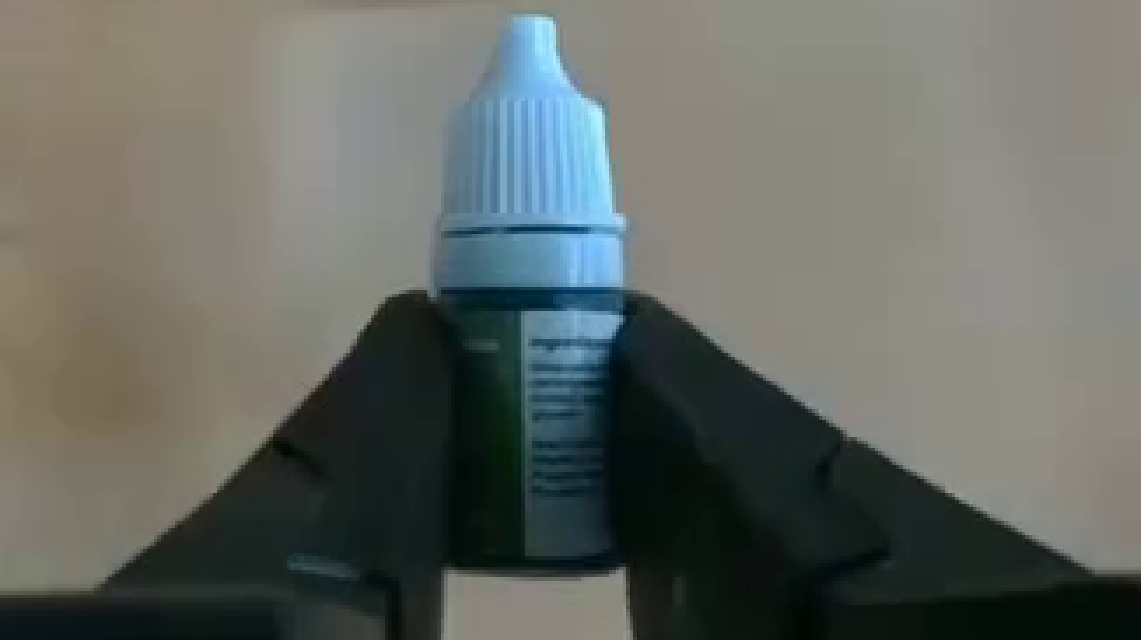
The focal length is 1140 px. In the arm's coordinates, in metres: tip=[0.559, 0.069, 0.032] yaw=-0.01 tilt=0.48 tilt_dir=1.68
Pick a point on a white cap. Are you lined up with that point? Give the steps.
White cap: pixel (530, 155)
Spot straight below the gripper: (542, 360)
Error right in the image ≈ -0.001 m
Error up in the image ≈ 0.018 m
Image right, in the arm's axes = (cos(yaw), sin(yaw)) = (cos(-0.01), sin(-0.01)) = (1.000, -0.010)
Image up, in the arm's axes = (-sin(yaw), cos(yaw)) = (0.010, 1.000)
Move = error right × image right + error up × image up = -0.001 × (1.000, -0.010) + 0.018 × (0.010, 1.000) = (-0.001, 0.018) m
Goal = tip + move = (0.559, 0.069) + (-0.001, 0.018) = (0.558, 0.087) m
Distance to move = √((-0.001)² + 0.018²) = 0.018 m
Lined up (within 0.02 m)? 0.018 < 0.02, so yes
